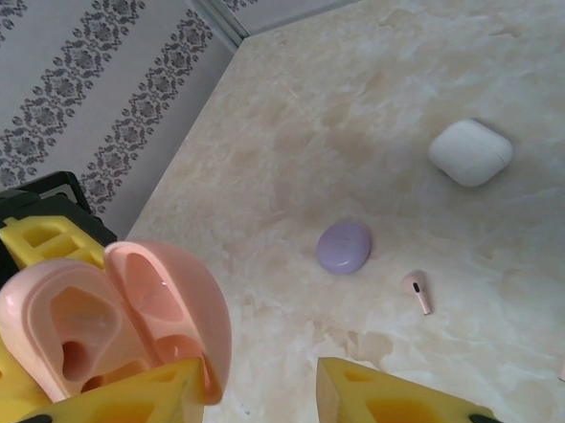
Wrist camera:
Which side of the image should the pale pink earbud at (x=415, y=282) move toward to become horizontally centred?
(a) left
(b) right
(a)

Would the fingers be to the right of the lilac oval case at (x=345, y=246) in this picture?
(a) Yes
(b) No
(b)

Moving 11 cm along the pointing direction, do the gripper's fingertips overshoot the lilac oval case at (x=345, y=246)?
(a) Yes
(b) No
(b)

